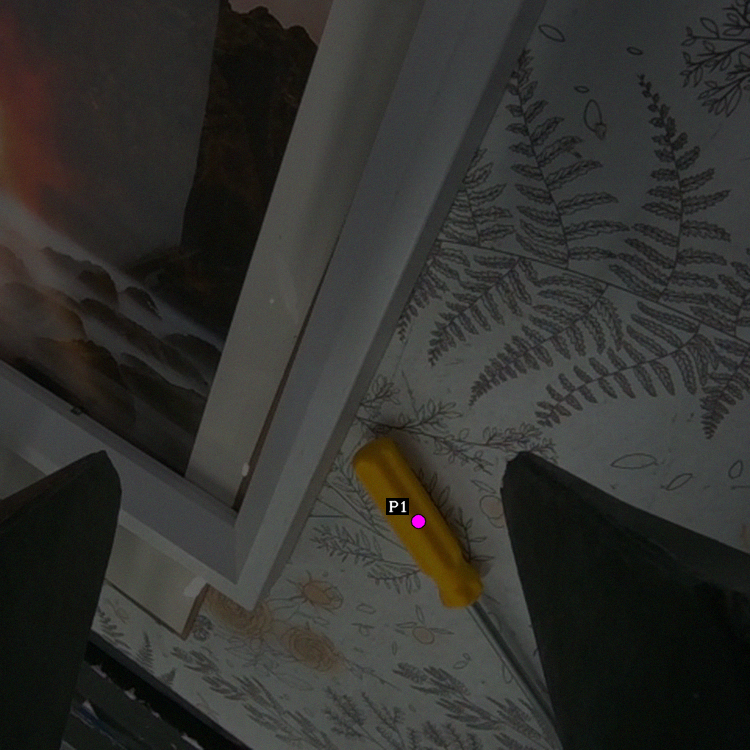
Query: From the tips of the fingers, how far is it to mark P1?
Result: 0.094 m
